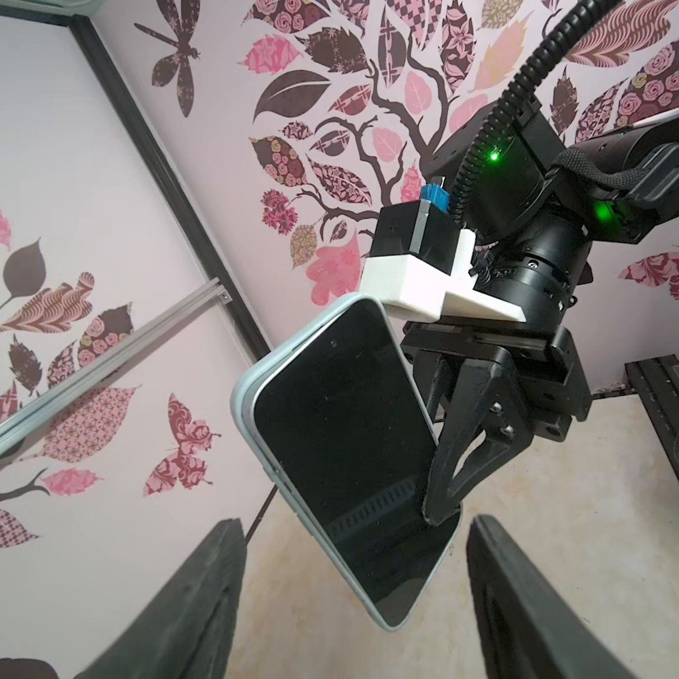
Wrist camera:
Input: I'm about to grab the phone. How wide is it, in metres?
Output: 0.077 meters
Input: distance from the phone located at x=349, y=447 to the case located at x=245, y=412, in metres?
Output: 0.050 meters
Input: Give the depth of the case relative to the camera. Report lengths in metres.
Output: 0.131 meters
